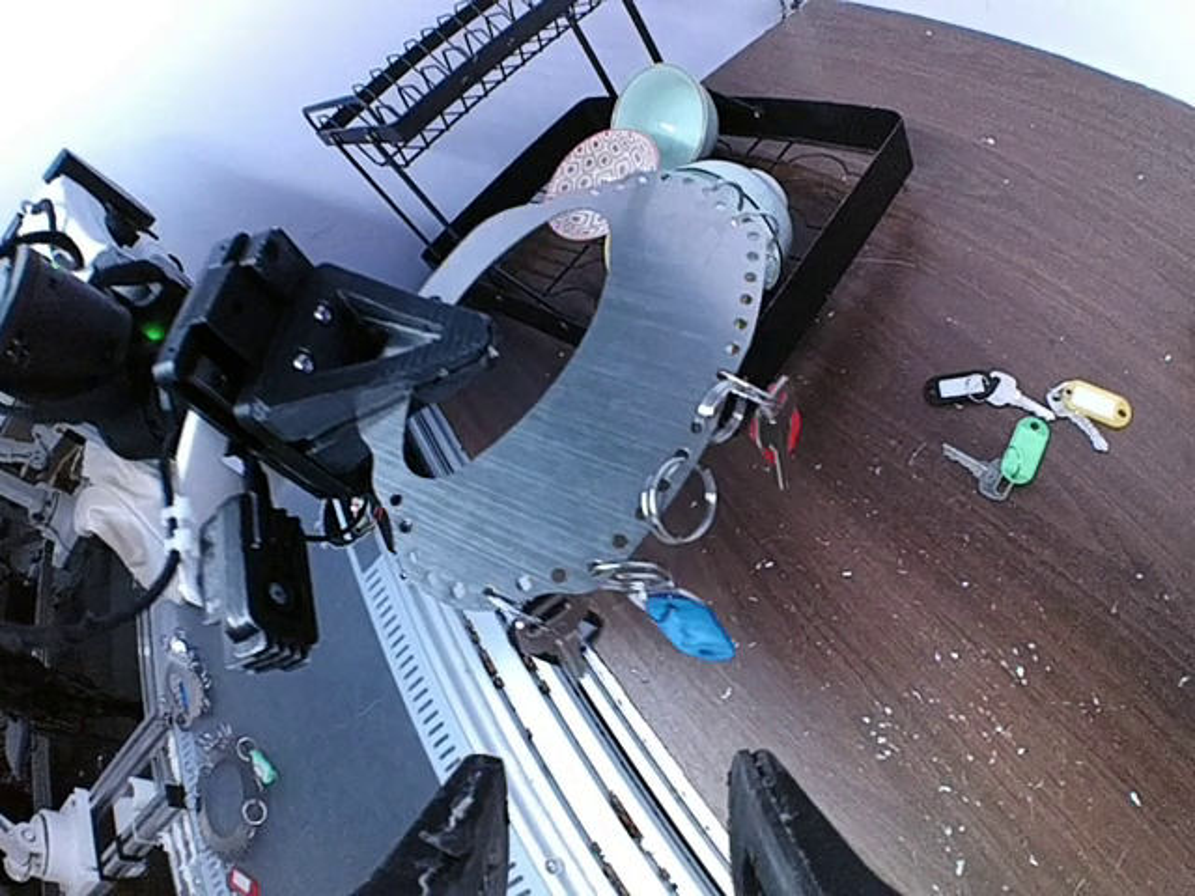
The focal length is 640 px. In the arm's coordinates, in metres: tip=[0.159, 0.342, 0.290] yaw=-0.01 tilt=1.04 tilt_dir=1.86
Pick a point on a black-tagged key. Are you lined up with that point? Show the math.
Black-tagged key: pixel (973, 383)
Going straight down, the gripper lands at: (841, 775)
Gap right in the picture ≈ 0.127 m
Gap up in the picture ≈ 0.218 m
Picture right, in the arm's axes = (cos(yaw), sin(yaw)) = (cos(-0.01), sin(-0.01)) = (1.000, -0.010)
Picture up, in the arm's axes = (-sin(yaw), cos(yaw)) = (0.010, 1.000)
Move = gap right · picture right + gap up · picture up = 0.127 · (1.000, -0.010) + 0.218 · (0.010, 1.000) = (0.129, 0.217) m
Goal = tip + move = (0.159, 0.342) + (0.129, 0.217) = (0.288, 0.559) m
Distance to move = √(0.129² + 0.217²) = 0.252 m
Lined up (within 0.02 m)? 0.252 ≥ 0.02, so no
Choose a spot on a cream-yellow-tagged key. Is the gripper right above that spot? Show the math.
Cream-yellow-tagged key: pixel (1110, 409)
Going straight down, the gripper lands at: (841, 775)
Gap right in the picture ≈ 0.211 m
Gap up in the picture ≈ 0.175 m
Picture right, in the arm's axes = (cos(yaw), sin(yaw)) = (cos(-0.01), sin(-0.01)) = (1.000, -0.010)
Picture up, in the arm's axes = (-sin(yaw), cos(yaw)) = (0.010, 1.000)
Move = gap right · picture right + gap up · picture up = 0.211 · (1.000, -0.010) + 0.175 · (0.010, 1.000) = (0.213, 0.173) m
Goal = tip + move = (0.159, 0.342) + (0.213, 0.173) = (0.372, 0.515) m
Distance to move = √(0.213² + 0.173²) = 0.274 m
Lined up (within 0.02 m)? 0.274 ≥ 0.02, so no
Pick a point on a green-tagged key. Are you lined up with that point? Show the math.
Green-tagged key: pixel (1031, 437)
Going straight down, the gripper lands at: (841, 775)
Gap right in the picture ≈ 0.152 m
Gap up in the picture ≈ 0.172 m
Picture right, in the arm's axes = (cos(yaw), sin(yaw)) = (cos(-0.01), sin(-0.01)) = (1.000, -0.010)
Picture up, in the arm's axes = (-sin(yaw), cos(yaw)) = (0.010, 1.000)
Move = gap right · picture right + gap up · picture up = 0.152 · (1.000, -0.010) + 0.172 · (0.010, 1.000) = (0.154, 0.170) m
Goal = tip + move = (0.159, 0.342) + (0.154, 0.170) = (0.313, 0.512) m
Distance to move = √(0.154² + 0.170²) = 0.229 m
Lined up (within 0.02 m)? 0.229 ≥ 0.02, so no
